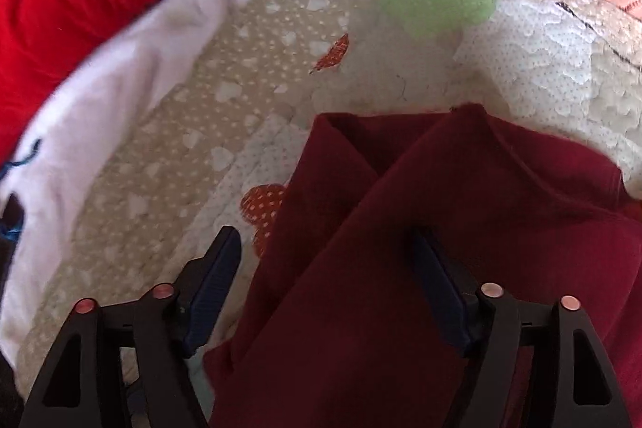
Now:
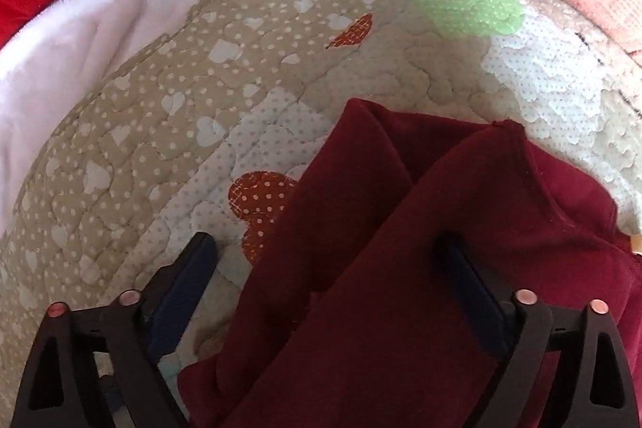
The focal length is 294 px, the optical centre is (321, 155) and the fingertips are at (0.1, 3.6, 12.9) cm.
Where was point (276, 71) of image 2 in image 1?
[269, 101]
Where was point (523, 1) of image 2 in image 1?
out of view
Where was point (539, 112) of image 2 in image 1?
[521, 91]
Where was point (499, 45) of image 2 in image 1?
[472, 35]
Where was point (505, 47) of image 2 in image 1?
[478, 35]
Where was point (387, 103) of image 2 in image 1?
[363, 111]
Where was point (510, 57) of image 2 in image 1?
[484, 44]
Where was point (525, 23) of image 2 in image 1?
[498, 7]
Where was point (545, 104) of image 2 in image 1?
[527, 81]
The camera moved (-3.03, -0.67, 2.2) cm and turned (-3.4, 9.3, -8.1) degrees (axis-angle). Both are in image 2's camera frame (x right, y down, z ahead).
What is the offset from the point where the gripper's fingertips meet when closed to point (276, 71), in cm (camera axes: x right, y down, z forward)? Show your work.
Match in image 1: (269, 101)
Lens distortion: small
Without the rotation = (269, 101) rotated by (3.4, -9.3, 8.1) degrees = (227, 69)
Disparity in x = 227 − 276 = -49 px
Pixels from centre = 227 − 321 = -94 px
Depth = (focal length × move right − pixels from centre × move ahead) / disparity = (294 × (-3.03) − (-94) × 2.2) / (-49) = (-890.82 − (-206.8)) / (-49) = -684.02 / (-49) = 14.0 cm
Right of the camera ≈ -2.2 cm
Down from the camera ≈ -4.2 cm
Offset = (right, down, depth) − fingertips = (-2.2, -4.2, 14.0) − (0.1, 3.6, 12.9) = (-2.3, -7.8, 1.1) cm
Is that point where the fingertips would close? no
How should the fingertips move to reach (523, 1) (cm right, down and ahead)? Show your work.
Match in image 1: out of view, so can't triangulate
Depth by eye ≈ 16.4 cm
Right of the camera ≈ 15.8 cm
Down from the camera ≈ -12.0 cm
Offset = (right, down, depth) − fingertips = (15.8, -12.0, 16.4) − (0.1, 3.6, 12.9) = (15.7, -15.6, 3.5) cm
Is that point where the fingertips would close? no
